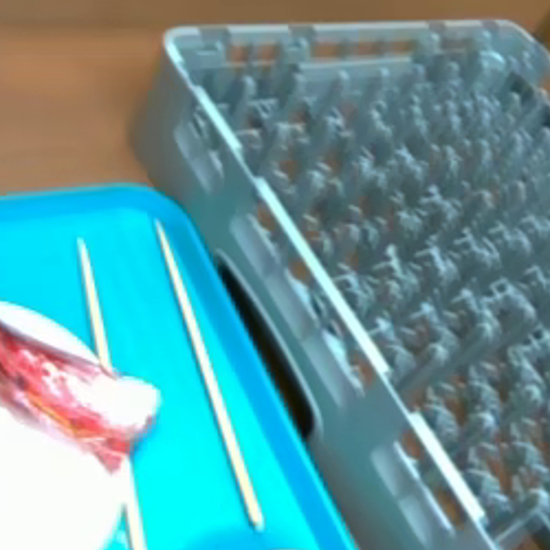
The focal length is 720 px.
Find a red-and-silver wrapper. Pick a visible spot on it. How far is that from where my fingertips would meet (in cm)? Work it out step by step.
Where the fingertips would meet: at (283, 460), depth: about 9.5 cm
Red-and-silver wrapper: at (91, 403), depth: about 41.4 cm
Ahead = object depth - fingertip depth = 41.4 - 9.5 = 31.9 cm
Right of the fingertips: about -11.4 cm
Down from the fingertips: about 8.0 cm
Distance = sqrt(ahead^2 + right^2 + down^2) = sqrt(31.9^2 + (-11.4)^2 + 8.0^2) = 34.8 cm
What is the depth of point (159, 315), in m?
0.51
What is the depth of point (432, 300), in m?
0.61
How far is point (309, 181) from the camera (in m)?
0.64
